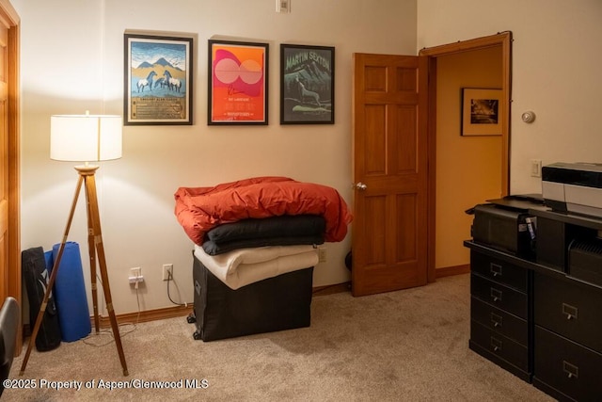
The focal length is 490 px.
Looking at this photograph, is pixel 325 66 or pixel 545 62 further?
pixel 325 66

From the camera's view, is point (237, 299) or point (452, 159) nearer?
point (237, 299)

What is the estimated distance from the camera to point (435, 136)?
14.5ft

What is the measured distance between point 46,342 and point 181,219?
3.67 feet

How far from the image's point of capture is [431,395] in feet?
8.42

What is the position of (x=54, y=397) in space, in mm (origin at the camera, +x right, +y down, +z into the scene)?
(-1272, 1013, 2545)

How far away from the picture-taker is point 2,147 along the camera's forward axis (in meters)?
2.82

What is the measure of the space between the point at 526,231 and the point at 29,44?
10.5ft

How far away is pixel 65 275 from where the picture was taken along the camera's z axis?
3168 millimetres

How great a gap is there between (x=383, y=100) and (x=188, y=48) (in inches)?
62.4

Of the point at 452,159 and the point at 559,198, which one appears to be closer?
the point at 559,198

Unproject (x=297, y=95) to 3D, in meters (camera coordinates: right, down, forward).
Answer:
(-0.03, -0.83, 3.89)

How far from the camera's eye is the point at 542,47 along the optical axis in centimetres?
314

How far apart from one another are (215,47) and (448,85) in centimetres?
217

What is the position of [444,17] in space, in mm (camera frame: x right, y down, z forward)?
(1150, -1471, 3961)

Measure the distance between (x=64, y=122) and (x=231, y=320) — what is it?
5.15 ft

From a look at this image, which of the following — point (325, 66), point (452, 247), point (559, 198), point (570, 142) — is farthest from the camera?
point (452, 247)

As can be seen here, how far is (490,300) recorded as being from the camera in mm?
2920

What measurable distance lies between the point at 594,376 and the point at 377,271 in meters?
1.99

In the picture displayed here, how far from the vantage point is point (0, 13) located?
8.46 feet

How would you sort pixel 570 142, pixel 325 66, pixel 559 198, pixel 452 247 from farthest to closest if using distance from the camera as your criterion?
pixel 452 247 > pixel 325 66 > pixel 570 142 > pixel 559 198

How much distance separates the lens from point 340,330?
11.1ft

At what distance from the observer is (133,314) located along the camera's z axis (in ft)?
11.6
